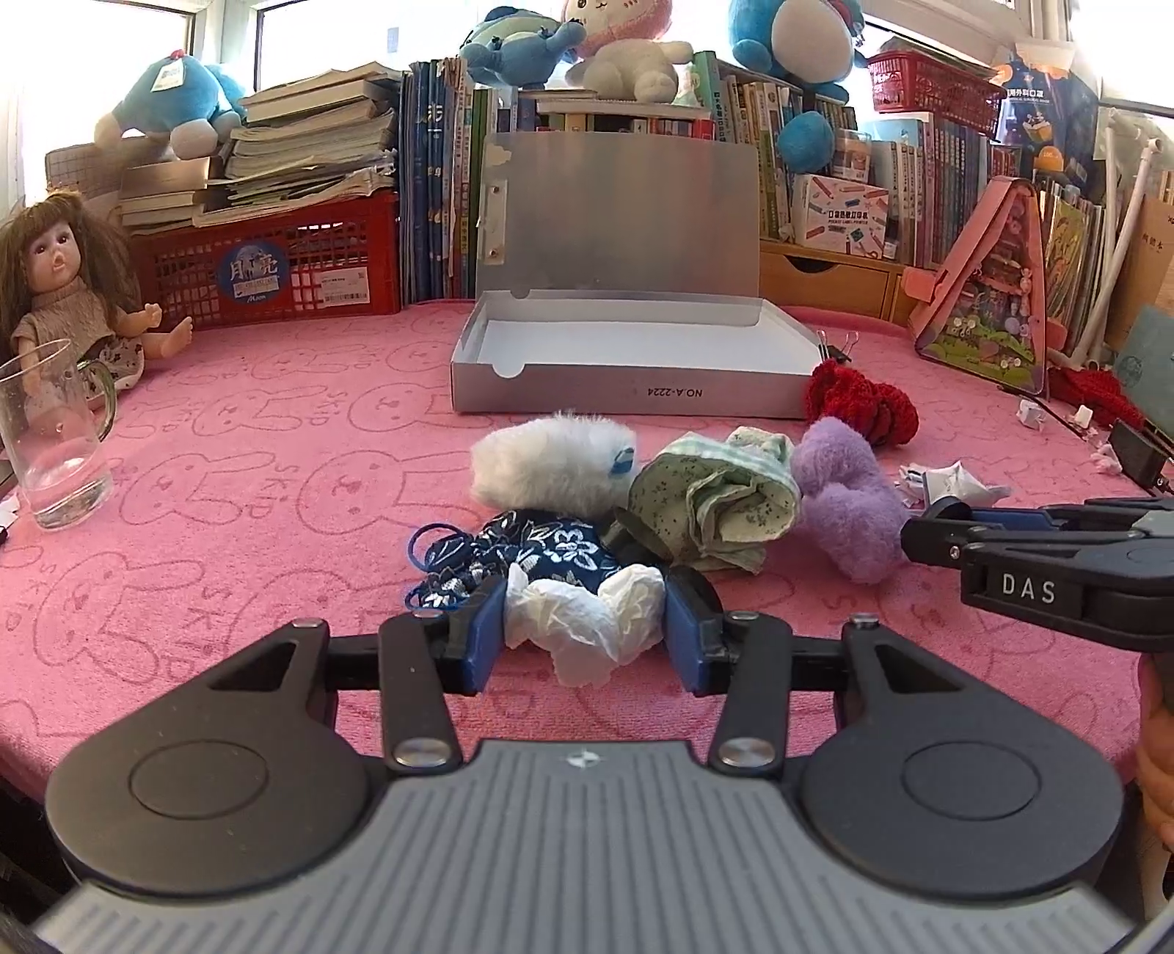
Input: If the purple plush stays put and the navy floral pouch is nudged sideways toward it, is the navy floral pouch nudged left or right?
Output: right
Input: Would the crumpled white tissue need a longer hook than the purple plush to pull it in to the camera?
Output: no
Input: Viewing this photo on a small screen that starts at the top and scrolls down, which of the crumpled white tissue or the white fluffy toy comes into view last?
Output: the crumpled white tissue
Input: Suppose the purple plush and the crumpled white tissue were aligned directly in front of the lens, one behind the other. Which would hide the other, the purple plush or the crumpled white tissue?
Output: the crumpled white tissue
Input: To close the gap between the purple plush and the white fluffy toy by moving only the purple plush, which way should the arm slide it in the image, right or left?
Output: left
